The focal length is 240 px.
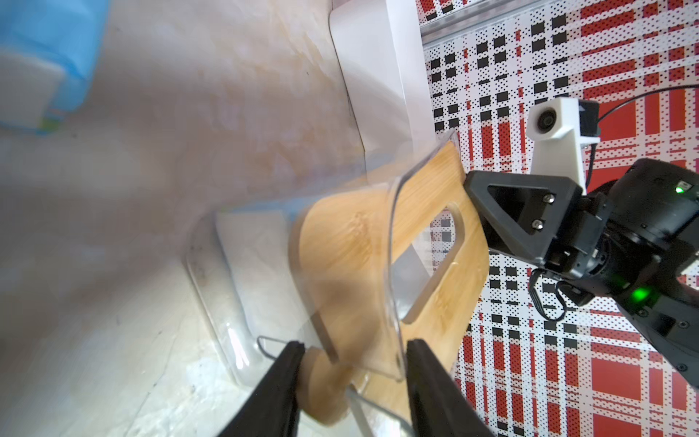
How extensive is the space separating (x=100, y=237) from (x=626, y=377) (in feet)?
2.635

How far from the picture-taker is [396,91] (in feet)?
0.795

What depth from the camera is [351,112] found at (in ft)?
0.892

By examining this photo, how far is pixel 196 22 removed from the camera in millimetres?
129

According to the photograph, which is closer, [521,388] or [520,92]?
[520,92]

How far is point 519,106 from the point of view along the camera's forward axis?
1.755ft

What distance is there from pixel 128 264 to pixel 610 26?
760mm

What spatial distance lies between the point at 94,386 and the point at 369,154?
0.264 m

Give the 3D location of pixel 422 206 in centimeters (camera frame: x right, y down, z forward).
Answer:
(3.9, -0.5, 14.0)

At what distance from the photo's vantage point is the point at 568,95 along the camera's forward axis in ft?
1.624

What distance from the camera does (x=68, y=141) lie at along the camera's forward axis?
8.8 cm

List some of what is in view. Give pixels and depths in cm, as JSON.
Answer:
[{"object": "bamboo lid", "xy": [423, 189], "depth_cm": 14.3}]

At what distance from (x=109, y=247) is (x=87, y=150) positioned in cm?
3.5

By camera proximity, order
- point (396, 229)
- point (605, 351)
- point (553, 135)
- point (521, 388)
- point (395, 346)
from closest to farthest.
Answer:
point (395, 346), point (396, 229), point (553, 135), point (605, 351), point (521, 388)

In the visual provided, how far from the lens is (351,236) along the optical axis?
0.090 meters

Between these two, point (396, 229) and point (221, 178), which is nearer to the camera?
point (396, 229)

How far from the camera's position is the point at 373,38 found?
225 mm

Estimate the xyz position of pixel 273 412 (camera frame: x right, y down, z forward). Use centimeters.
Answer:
(-2.0, 4.7, 6.2)
